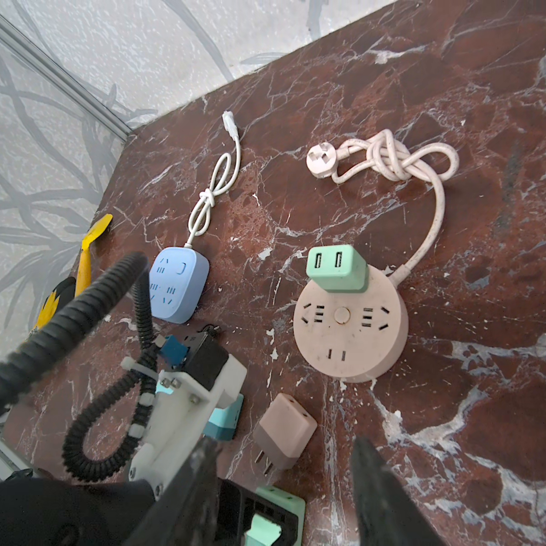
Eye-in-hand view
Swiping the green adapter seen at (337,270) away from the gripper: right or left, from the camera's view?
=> right
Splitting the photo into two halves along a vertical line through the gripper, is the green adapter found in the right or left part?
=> right
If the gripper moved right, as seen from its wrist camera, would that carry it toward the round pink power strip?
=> yes
